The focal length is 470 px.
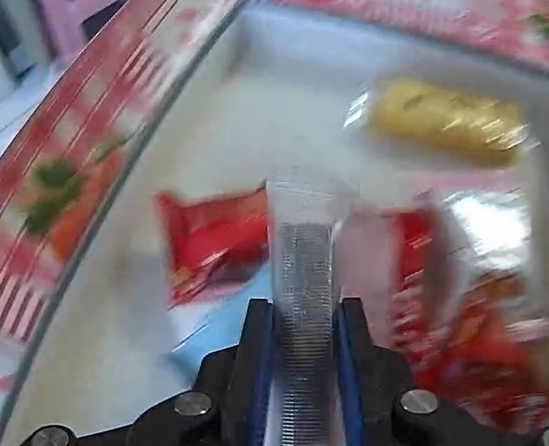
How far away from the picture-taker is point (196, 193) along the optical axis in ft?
0.737

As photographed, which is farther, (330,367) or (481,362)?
(481,362)

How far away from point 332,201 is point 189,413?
0.250 ft

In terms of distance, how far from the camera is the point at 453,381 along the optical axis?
0.158 metres

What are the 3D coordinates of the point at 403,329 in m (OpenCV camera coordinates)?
(0.047, 0.040, 0.165)

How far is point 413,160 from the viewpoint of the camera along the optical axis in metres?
0.228

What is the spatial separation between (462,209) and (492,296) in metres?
0.041

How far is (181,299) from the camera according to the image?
0.580 ft

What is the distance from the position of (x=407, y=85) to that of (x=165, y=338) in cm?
17.4

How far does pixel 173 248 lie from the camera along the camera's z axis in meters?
0.182

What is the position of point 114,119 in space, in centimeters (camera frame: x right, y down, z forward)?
(-8.4, -5.3, 22.9)

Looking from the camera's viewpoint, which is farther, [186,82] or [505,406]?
[186,82]

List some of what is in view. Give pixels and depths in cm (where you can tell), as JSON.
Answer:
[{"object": "clear snack packet", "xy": [306, 226]}, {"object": "yellow roll snack", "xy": [443, 120], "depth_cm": 21.8}, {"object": "red packet", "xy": [215, 241], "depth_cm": 17.9}, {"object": "white tray", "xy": [253, 74], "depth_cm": 26.3}]

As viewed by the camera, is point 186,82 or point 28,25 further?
point 28,25

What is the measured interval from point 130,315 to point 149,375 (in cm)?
2.8

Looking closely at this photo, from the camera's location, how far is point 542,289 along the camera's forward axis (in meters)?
0.190

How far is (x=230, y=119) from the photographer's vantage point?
247 mm

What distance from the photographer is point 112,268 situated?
0.652 ft
